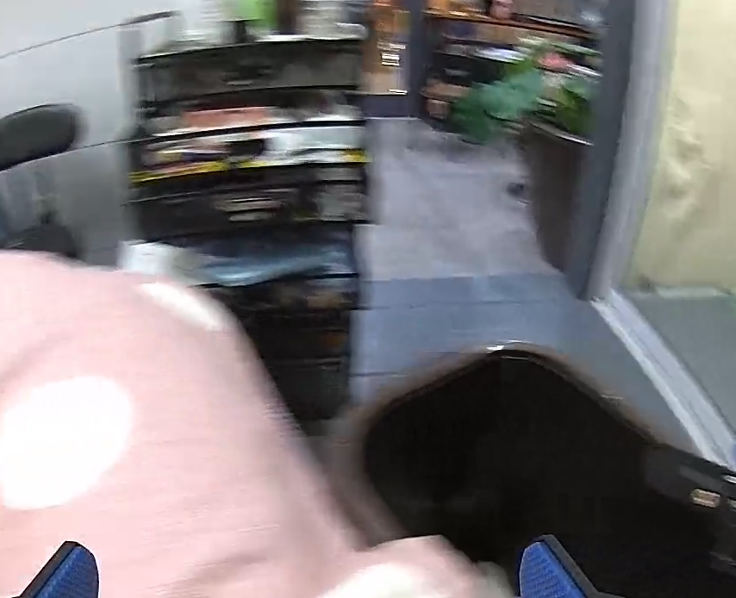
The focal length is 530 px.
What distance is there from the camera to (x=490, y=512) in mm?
458

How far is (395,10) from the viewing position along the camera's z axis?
12.699ft

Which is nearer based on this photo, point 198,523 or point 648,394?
point 198,523

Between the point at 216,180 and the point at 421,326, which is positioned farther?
the point at 421,326

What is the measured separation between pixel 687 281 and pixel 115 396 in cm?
190.4

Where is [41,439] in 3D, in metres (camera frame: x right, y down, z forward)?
(-0.151, 0.061, 0.206)

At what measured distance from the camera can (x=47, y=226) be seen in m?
1.088

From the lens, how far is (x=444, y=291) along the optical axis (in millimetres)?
1738

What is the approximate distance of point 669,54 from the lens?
1208 mm

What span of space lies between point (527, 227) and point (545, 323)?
995 millimetres

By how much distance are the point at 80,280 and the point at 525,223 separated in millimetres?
2391

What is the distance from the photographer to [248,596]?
15.1 centimetres

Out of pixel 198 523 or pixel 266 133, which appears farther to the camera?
pixel 266 133

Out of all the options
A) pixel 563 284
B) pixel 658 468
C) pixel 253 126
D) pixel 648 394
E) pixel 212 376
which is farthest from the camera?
pixel 563 284

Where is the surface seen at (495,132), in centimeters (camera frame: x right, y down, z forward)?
(51.8, -68.5, 203.8)

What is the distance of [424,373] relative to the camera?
1.177ft

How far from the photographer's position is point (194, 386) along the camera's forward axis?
26.0 cm

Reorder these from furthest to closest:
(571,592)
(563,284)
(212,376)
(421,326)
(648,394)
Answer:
(563,284), (421,326), (648,394), (212,376), (571,592)

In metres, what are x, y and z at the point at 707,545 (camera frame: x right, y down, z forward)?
(0.237, 0.151, 0.276)

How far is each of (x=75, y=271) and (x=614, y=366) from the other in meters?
1.409

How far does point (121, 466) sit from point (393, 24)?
4418 mm

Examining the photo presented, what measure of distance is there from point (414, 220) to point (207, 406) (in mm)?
2279

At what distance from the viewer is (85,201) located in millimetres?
1221
